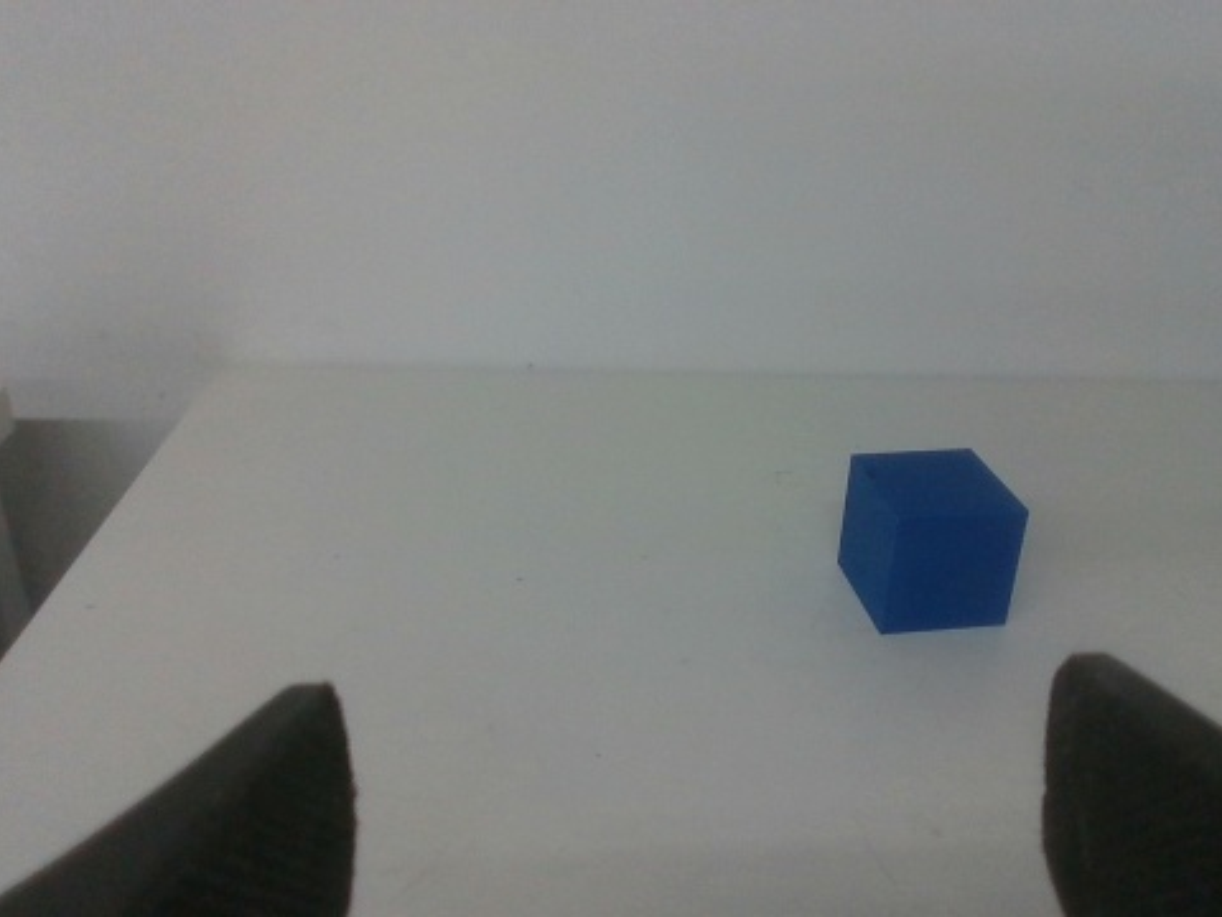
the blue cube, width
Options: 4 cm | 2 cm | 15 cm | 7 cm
7 cm
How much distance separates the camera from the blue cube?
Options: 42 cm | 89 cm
42 cm
